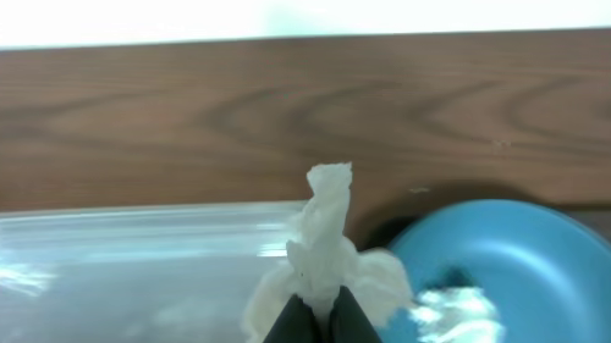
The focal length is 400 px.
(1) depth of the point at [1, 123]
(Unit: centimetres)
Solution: 40.8cm
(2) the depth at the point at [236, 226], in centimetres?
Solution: 34.8cm
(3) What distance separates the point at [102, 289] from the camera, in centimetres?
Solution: 33.2cm
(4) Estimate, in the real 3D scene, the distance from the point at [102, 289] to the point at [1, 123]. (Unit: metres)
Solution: 0.216m
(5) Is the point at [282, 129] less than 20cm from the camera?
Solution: no
